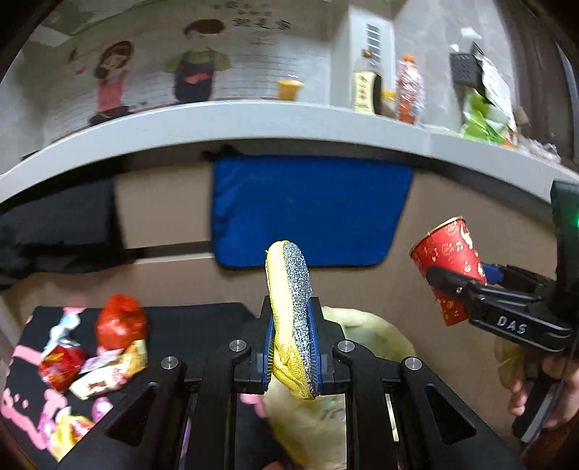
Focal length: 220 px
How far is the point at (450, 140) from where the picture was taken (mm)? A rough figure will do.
286mm
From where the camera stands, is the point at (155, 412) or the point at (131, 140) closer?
The point at (155, 412)
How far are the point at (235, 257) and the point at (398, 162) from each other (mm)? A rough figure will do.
354mm
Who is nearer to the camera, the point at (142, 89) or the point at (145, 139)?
The point at (145, 139)
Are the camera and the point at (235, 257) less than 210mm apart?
No
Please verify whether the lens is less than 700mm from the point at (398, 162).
Yes
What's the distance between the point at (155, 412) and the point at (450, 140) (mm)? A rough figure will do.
466mm
